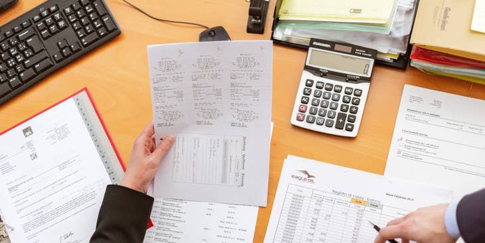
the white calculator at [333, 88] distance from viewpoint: 1.214 metres
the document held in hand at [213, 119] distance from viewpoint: 1.208 metres
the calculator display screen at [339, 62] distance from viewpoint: 1.229 metres
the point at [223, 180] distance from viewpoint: 1.207 metres
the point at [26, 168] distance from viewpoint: 1.251 metres
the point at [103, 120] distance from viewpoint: 1.278 metres
